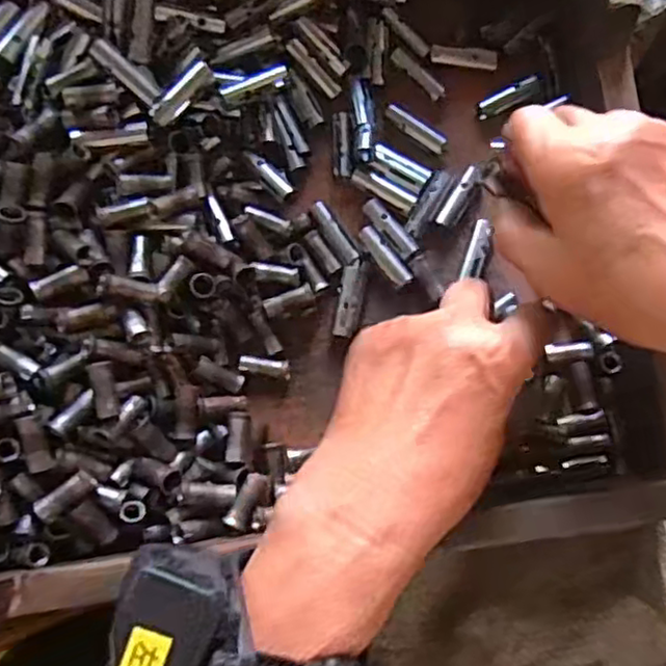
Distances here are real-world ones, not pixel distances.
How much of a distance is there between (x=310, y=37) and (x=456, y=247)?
140 millimetres

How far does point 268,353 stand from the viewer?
14.49 inches

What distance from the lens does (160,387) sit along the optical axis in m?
0.359

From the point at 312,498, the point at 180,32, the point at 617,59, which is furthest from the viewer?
the point at 180,32

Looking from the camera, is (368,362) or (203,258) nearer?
(368,362)

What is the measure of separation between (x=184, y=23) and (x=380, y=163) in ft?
0.396

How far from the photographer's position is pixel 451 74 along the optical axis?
0.388 meters

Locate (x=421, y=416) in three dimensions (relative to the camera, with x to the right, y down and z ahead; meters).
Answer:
(0.034, 0.031, 0.269)

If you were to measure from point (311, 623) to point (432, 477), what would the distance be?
0.216 feet

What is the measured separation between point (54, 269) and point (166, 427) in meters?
0.090

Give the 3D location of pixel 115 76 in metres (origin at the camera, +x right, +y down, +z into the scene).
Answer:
(-0.103, -0.124, 0.345)

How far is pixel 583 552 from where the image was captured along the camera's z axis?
0.360 meters

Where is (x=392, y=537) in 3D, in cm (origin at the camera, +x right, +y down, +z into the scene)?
(2.2, 7.4, 26.1)

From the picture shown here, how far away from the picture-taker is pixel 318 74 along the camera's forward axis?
38.1 cm

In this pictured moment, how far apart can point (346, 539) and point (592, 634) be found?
17.1 centimetres

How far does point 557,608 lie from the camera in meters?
0.357

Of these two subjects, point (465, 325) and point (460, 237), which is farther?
point (460, 237)

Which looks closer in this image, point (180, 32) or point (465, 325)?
point (465, 325)

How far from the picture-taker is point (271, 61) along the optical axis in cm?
38.1

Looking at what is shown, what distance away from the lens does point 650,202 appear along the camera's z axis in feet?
0.784

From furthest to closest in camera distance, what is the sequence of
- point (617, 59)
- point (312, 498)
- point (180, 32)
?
point (180, 32)
point (617, 59)
point (312, 498)

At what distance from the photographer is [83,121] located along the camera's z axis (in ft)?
1.137

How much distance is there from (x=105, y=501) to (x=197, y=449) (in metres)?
0.046
